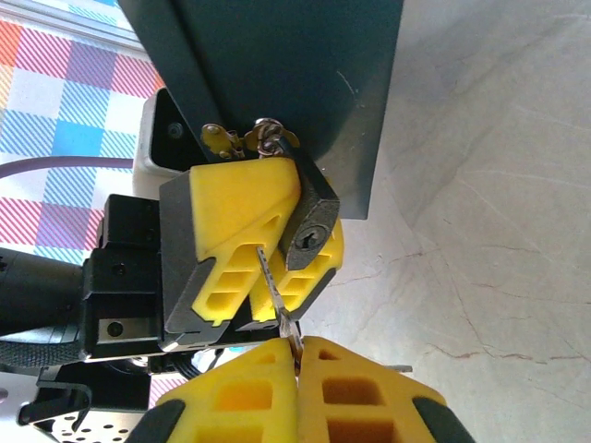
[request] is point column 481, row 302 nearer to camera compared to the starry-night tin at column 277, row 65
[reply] no
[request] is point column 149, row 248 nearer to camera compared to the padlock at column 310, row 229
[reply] no
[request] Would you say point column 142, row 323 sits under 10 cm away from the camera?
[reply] no
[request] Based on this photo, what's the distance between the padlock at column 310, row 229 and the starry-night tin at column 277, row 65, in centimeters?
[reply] 5.0
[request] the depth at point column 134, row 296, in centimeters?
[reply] 14.7
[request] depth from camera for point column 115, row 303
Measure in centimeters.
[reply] 14.5
